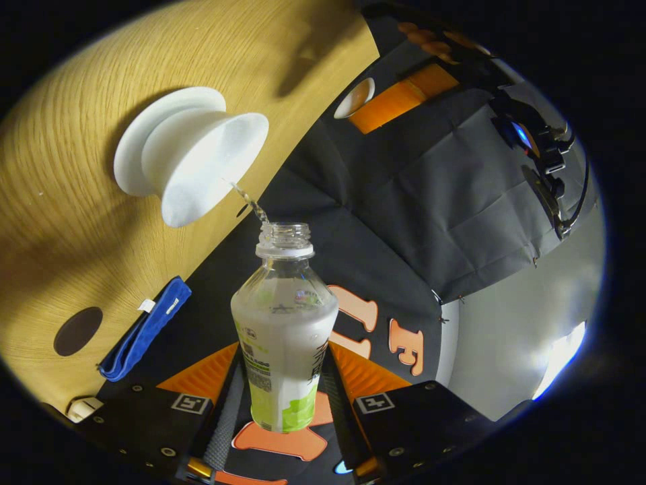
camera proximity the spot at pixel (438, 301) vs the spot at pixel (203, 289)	the spot at pixel (203, 289)
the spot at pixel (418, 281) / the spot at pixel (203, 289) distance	115.1 centimeters
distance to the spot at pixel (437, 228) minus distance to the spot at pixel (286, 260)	94.4 centimeters
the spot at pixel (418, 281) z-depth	119.9 centimeters
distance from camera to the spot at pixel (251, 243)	63.5 centimeters
